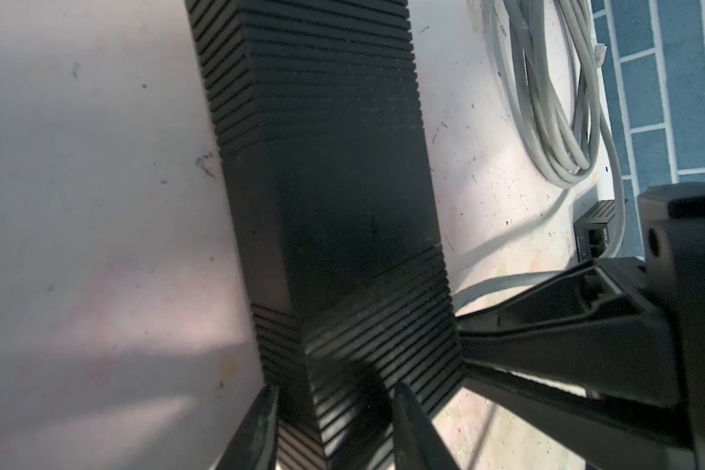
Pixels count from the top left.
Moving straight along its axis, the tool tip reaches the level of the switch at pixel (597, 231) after 190 millimetres.
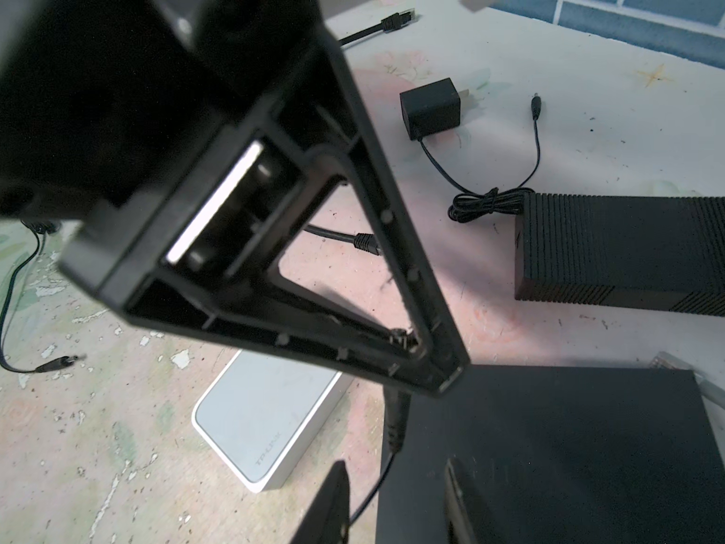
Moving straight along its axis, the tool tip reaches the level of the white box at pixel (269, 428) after 73 millimetres.
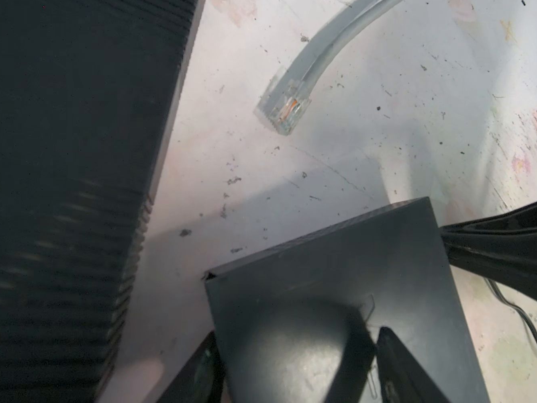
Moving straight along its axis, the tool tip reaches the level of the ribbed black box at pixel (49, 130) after 8 millimetres.
